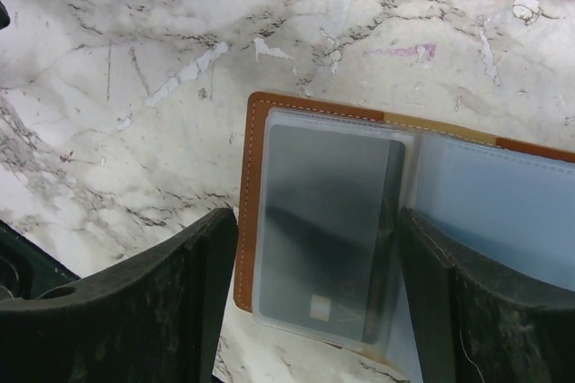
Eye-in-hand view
1. How far are the fingers' ends from the dark card located at [327, 211] (mm)?
6 mm.
